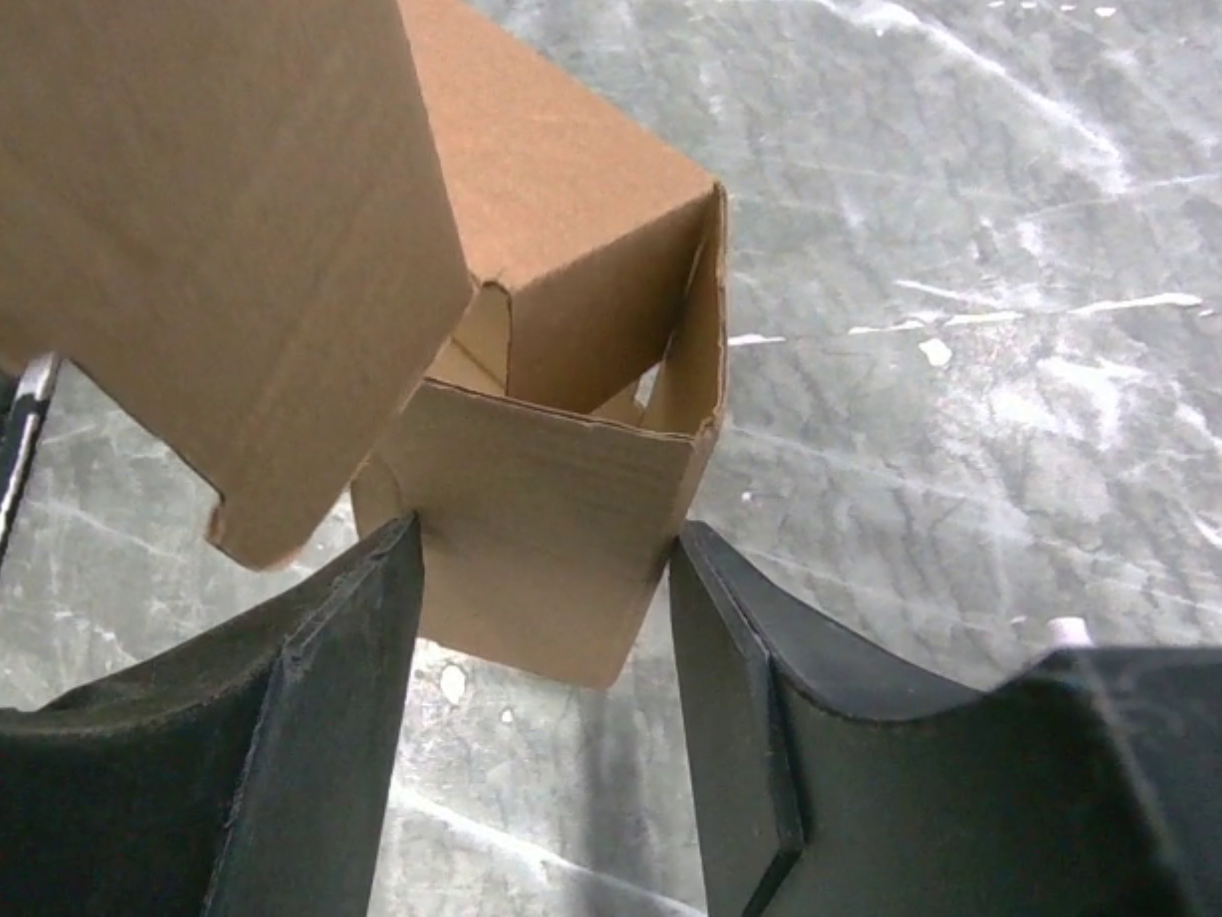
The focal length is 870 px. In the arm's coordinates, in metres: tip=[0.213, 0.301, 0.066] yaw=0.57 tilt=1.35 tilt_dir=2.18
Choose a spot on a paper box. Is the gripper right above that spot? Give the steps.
Paper box: pixel (549, 487)
Where the gripper would land: (546, 543)
Gap right in the image ≈ 0.006 m
Gap up in the image ≈ 0.000 m
Image right, in the arm's axes = (cos(yaw), sin(yaw)) = (cos(0.57), sin(0.57)) = (0.842, 0.540)
Image up, in the arm's axes = (-sin(yaw), cos(yaw)) = (-0.540, 0.842)
Move = gap right × image right + gap up × image up = 0.006 × (0.842, 0.540) + 0.000 × (-0.540, 0.842) = (0.005, 0.003) m
New position = tip + move = (0.213, 0.301) + (0.005, 0.003) = (0.218, 0.304) m
Distance to move = √(0.005² + 0.003²) = 0.006 m
Lined up (within 0.02 m)? 0.006 < 0.02, so yes
